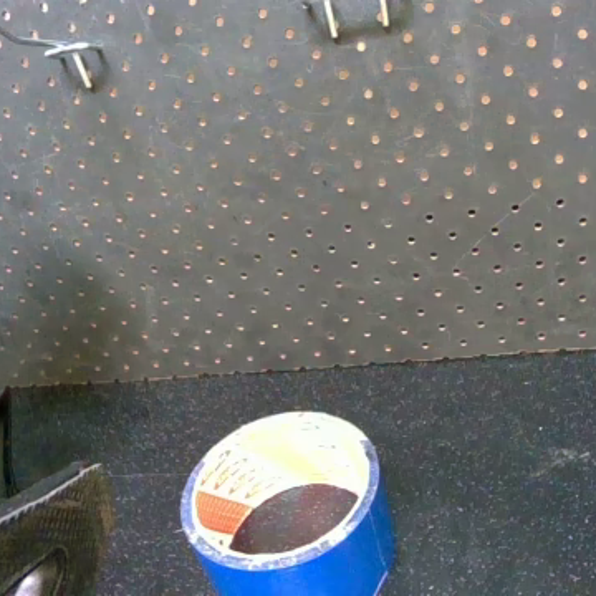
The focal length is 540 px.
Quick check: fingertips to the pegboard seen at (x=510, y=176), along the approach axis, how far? About 24 centimeters.
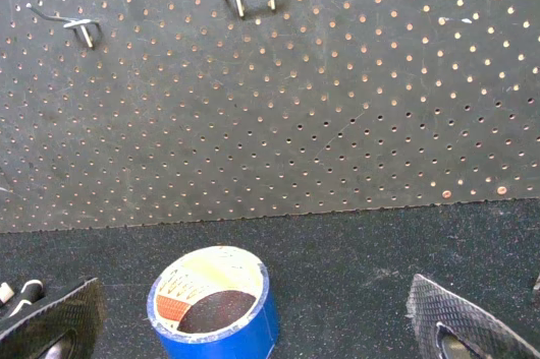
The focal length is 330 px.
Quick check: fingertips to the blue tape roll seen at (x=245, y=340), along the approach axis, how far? About 7 centimeters.
